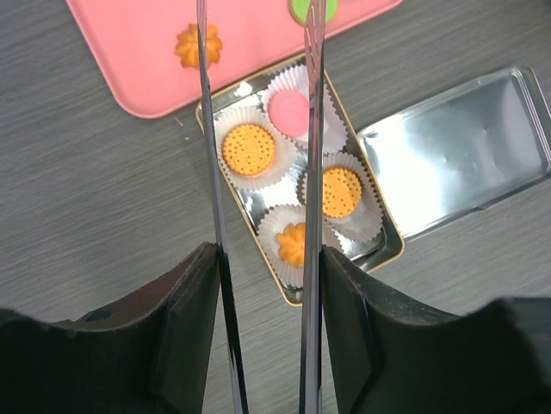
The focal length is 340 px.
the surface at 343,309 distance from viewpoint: 4 in
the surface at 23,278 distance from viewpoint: 13 in
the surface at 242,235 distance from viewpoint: 13 in
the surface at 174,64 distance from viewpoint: 13 in
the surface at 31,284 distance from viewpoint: 13 in
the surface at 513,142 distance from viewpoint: 13 in
